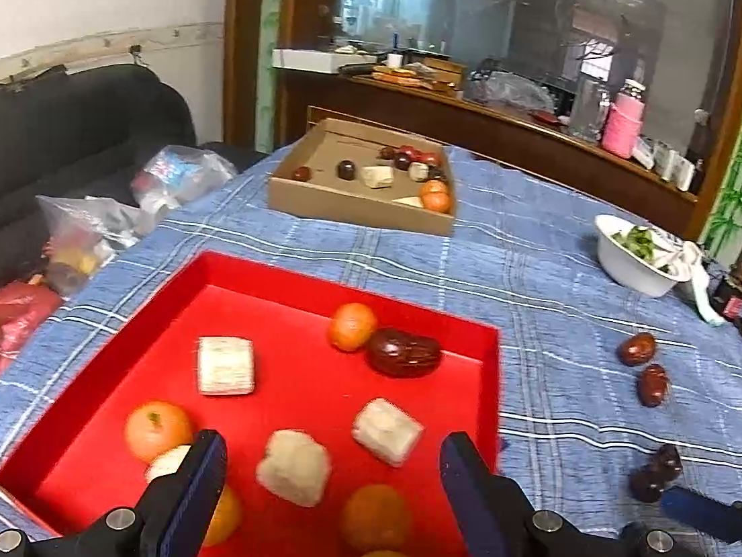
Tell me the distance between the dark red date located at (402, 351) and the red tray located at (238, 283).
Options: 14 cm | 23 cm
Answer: 14 cm
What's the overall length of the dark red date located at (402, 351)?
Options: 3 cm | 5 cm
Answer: 5 cm
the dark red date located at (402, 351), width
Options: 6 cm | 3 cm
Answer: 3 cm
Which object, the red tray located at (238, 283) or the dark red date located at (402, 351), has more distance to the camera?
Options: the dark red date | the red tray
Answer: the red tray
